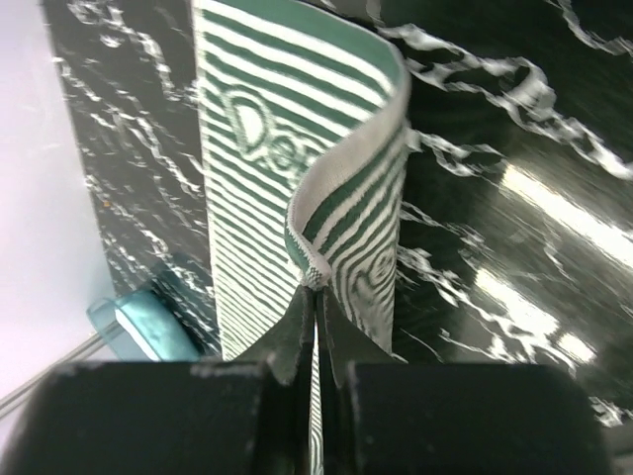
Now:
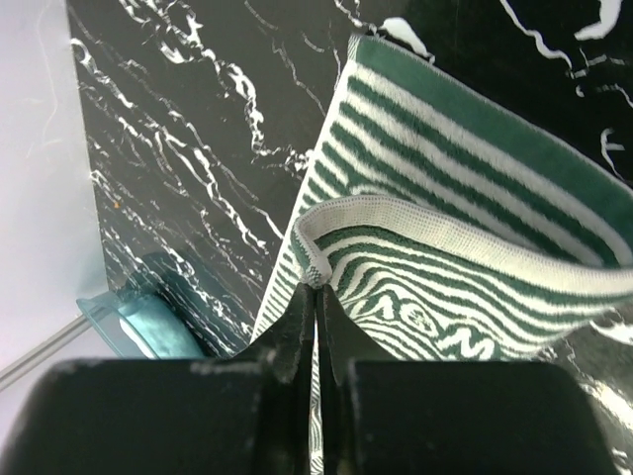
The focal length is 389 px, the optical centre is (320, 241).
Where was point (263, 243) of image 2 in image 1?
[196, 187]
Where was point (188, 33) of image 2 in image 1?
[113, 19]
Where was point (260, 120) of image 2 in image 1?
[168, 71]
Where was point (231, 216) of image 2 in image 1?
[173, 170]
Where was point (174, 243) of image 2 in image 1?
[147, 223]
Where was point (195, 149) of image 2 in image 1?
[138, 118]
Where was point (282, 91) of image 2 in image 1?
[170, 40]
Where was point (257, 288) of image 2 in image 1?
[206, 238]
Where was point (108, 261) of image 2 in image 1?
[112, 273]
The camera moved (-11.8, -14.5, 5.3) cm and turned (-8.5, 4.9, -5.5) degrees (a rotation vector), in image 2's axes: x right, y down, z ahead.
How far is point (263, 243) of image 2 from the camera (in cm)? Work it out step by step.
Match in image 1: (196, 187)
Lens distortion: small
Without the rotation = (196, 187) rotated by (8.5, -4.9, 5.5) degrees = (162, 109)
Disparity in y = 109 − 243 = -134 px
Pixels from centre = 109 − 241 = -132 px
Depth = (focal length × move down − pixels from centre × move ahead) ÷ disparity = (389 × (-14.5) − (-132) × 5.3) ÷ (-134) = (-5640.5 − (-699.6)) ÷ (-134) = -4940.9 ÷ (-134) = 36.9 cm
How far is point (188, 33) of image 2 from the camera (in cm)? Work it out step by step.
Match in image 1: (113, 19)
Lens distortion: small
Without the rotation = (113, 19) rotated by (8.5, -4.9, 5.5) degrees = (71, -105)
Disparity in y = -105 − 33 = -138 px
Pixels from centre = -105 − 241 = -346 px
Depth = (focal length × move down − pixels from centre × move ahead) ÷ disparity = (389 × (-14.5) − (-346) × 5.3) ÷ (-138) = (-5640.5 − (-1833.8)) ÷ (-138) = -3806.7 ÷ (-138) = 27.6 cm
